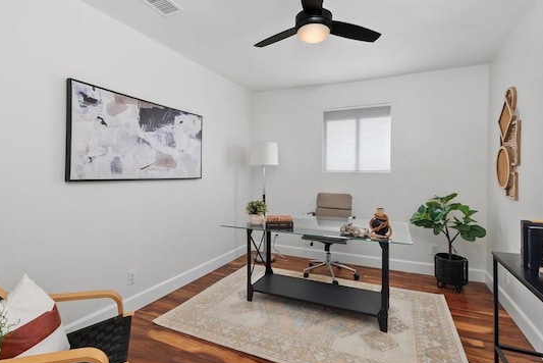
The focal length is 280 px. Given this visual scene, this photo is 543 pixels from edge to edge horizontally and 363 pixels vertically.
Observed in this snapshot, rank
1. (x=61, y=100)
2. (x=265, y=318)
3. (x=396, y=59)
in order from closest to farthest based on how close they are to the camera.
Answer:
(x=61, y=100) → (x=265, y=318) → (x=396, y=59)

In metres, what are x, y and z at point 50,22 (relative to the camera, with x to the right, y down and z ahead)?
(-1.60, -1.15, 2.00)

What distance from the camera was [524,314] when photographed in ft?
7.65

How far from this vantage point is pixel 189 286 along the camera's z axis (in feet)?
10.9

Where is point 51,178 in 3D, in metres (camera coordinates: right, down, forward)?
(-1.61, -0.02, 2.07)

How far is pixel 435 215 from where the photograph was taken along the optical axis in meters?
3.15

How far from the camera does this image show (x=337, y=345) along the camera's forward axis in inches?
86.5

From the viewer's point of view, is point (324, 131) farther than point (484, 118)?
Yes

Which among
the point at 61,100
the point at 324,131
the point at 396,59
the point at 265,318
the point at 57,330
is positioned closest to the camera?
the point at 57,330

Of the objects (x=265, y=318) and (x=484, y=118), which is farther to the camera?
(x=484, y=118)

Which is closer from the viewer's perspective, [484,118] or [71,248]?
[71,248]

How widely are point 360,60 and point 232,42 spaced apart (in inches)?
59.1

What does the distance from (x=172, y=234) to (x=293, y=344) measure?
67.4 inches

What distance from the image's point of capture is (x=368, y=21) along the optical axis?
7.90 ft

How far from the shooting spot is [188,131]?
3297 mm

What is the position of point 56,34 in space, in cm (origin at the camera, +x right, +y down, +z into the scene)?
(-158, -109, 203)

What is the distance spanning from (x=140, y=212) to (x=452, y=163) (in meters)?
3.71

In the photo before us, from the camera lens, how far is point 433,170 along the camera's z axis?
366 cm

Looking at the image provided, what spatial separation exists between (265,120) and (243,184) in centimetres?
110

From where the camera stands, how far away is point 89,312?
235 cm

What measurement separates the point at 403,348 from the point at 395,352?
0.09 meters

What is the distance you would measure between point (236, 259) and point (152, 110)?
2486 millimetres

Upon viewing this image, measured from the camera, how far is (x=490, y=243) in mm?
3316
